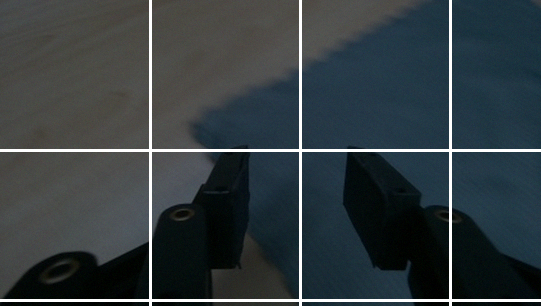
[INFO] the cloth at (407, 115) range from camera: 0.149 metres.
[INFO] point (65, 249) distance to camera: 0.116 metres.
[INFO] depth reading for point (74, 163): 0.131 metres.
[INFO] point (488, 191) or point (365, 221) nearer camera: Point (365, 221).
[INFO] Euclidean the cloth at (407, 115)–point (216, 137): 0.103 metres.
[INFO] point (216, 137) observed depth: 0.140 metres.
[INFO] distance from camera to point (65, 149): 0.134 metres.
